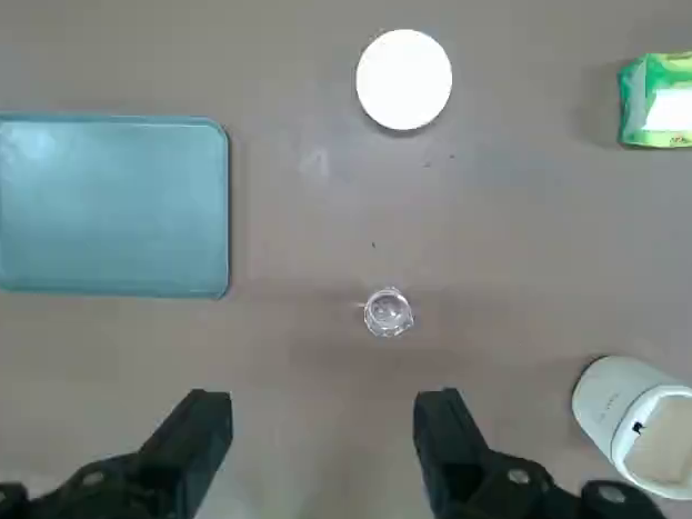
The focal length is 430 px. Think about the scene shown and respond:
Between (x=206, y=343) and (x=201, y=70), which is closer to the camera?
(x=201, y=70)

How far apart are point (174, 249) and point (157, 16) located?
314 mm

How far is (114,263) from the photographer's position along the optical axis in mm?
620

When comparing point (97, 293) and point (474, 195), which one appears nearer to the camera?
point (474, 195)

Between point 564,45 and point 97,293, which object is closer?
point 564,45

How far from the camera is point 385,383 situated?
24.98 inches

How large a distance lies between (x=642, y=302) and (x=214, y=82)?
67.6 cm

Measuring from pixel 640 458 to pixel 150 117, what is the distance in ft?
2.56

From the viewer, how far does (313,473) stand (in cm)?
65.9

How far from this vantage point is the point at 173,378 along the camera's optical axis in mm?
647

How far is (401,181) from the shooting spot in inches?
23.39

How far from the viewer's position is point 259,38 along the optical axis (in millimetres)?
576

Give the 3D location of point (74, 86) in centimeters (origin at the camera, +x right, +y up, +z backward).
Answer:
(-37.3, 23.9, -59.4)

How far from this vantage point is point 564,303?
60.8cm

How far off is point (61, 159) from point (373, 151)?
43.5cm

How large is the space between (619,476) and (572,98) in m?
0.56

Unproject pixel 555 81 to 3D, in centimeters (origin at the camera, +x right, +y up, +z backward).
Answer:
(28.1, 23.8, -56.8)

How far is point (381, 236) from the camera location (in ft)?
1.99

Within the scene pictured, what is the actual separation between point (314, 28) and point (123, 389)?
1.941 feet

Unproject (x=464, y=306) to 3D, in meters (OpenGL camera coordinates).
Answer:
(0.171, -0.067, -0.614)

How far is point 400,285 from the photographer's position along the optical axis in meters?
0.61
